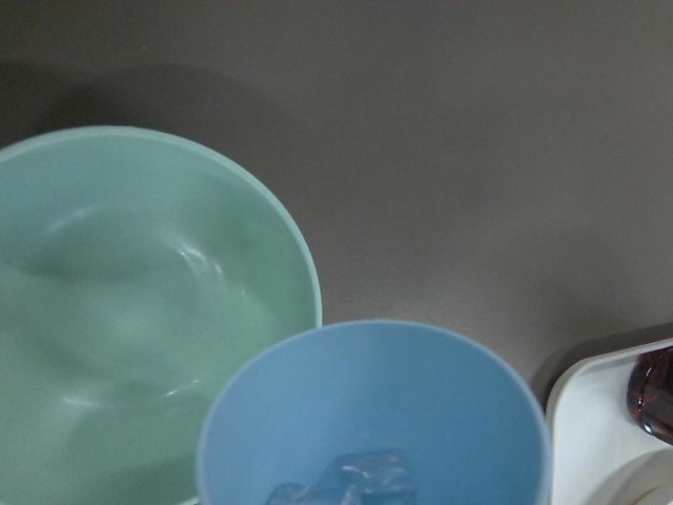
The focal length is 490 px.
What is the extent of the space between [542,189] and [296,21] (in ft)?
0.55

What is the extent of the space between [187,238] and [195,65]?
0.07 metres

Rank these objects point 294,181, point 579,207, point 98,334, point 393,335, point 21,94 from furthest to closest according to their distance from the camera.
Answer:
point 579,207 → point 294,181 → point 98,334 → point 21,94 → point 393,335

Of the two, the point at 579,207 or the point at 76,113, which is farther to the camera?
the point at 579,207

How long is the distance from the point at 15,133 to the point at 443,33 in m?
0.20

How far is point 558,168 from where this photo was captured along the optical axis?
0.948 ft

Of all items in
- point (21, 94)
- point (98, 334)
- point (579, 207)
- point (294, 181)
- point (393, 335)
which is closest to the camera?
point (393, 335)

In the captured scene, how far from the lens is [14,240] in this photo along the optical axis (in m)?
0.18

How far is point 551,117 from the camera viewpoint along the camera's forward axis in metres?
0.28

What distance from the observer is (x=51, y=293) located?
0.645ft

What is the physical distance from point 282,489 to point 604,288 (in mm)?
259

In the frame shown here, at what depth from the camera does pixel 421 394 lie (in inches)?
6.40

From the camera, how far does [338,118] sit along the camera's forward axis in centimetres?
23.3

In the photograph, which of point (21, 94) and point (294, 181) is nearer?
point (21, 94)

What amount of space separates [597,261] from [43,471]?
0.31 meters

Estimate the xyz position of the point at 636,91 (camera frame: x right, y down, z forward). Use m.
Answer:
(0.187, -0.103, 0.304)

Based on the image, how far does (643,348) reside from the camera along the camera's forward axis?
32.5 cm

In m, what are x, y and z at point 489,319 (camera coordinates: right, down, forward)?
(0.089, 0.037, 0.285)

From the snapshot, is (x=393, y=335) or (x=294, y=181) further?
(x=294, y=181)

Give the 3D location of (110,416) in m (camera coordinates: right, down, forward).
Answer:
(-0.094, 0.067, 0.204)

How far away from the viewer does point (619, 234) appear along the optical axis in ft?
1.04

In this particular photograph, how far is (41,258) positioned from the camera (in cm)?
19.4
